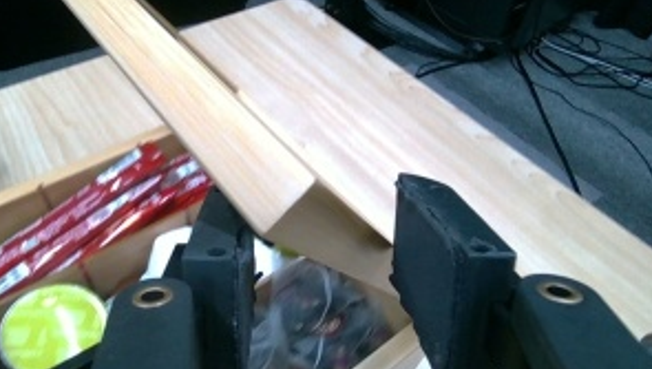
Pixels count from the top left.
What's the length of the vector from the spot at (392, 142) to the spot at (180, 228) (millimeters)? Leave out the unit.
242

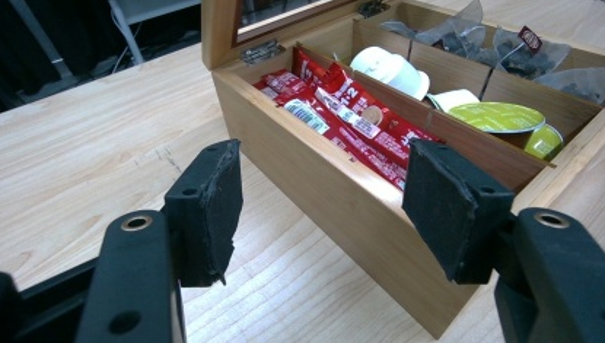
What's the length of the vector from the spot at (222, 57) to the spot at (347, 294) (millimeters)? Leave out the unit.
200

